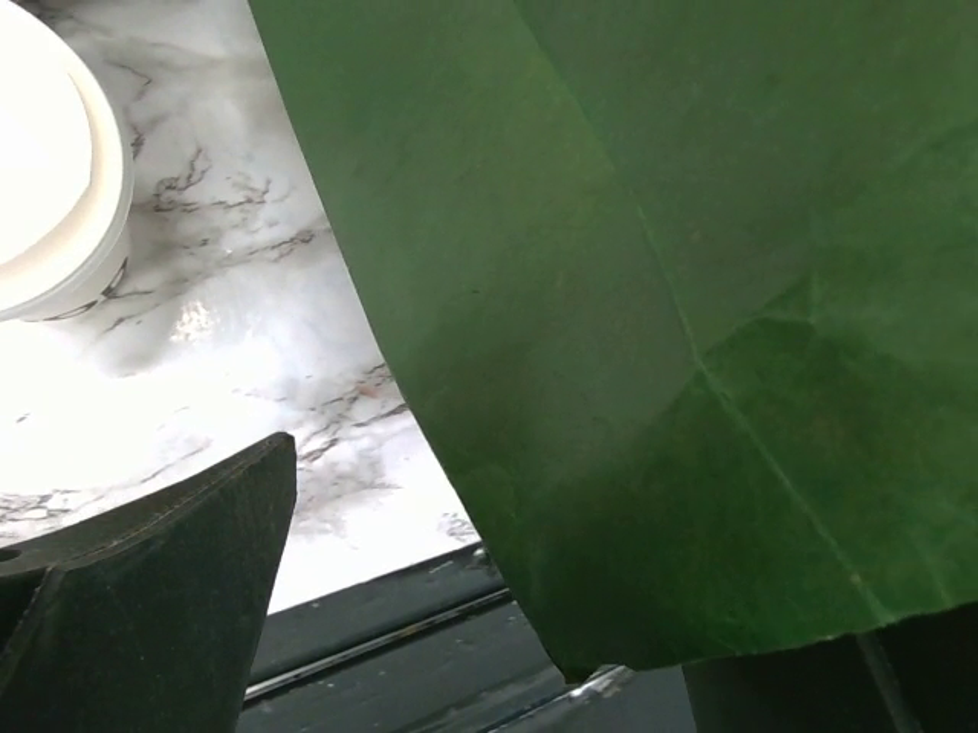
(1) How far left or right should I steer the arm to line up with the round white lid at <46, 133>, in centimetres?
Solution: left 10.7 centimetres
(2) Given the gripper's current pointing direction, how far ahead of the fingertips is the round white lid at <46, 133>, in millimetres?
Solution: 62 millimetres
